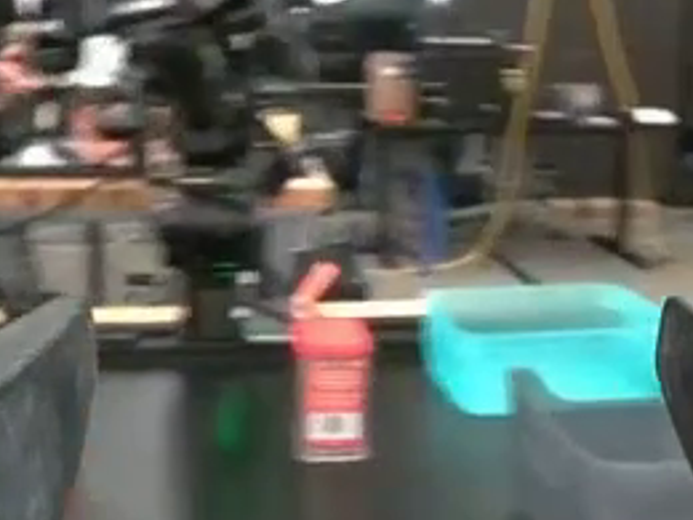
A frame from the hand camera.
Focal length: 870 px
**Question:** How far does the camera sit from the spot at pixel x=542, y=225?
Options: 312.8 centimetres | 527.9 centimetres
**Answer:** 527.9 centimetres

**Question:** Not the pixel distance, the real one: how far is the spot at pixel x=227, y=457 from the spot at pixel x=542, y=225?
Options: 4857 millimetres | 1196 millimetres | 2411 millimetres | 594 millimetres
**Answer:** 4857 millimetres

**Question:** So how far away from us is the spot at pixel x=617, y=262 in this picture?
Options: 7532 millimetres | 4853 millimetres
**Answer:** 4853 millimetres

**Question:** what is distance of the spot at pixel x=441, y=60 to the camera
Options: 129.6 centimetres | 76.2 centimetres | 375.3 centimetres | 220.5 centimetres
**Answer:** 375.3 centimetres

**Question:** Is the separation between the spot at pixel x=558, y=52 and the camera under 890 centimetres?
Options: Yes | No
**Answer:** Yes

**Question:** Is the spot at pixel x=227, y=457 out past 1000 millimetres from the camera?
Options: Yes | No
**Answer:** No

